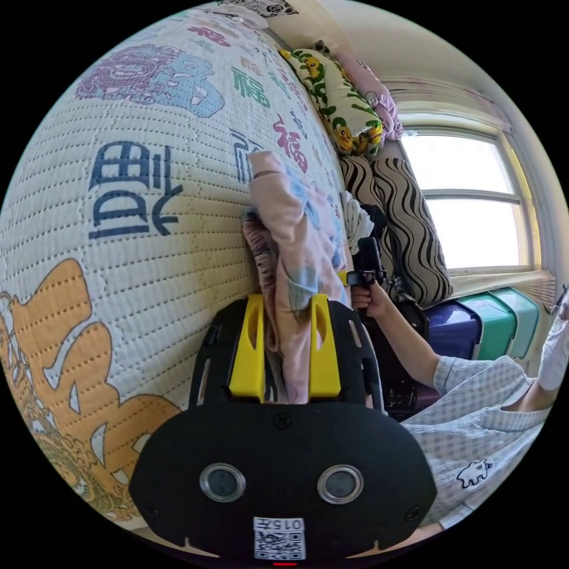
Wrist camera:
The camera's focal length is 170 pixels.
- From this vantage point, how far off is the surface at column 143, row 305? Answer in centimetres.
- about 7 cm
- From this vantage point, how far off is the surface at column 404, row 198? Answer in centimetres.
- about 73 cm
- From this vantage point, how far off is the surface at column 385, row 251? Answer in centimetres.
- about 83 cm
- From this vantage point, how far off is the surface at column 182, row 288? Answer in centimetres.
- about 9 cm
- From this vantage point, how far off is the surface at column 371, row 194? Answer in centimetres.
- about 79 cm
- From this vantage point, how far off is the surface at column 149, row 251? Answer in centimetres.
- about 7 cm
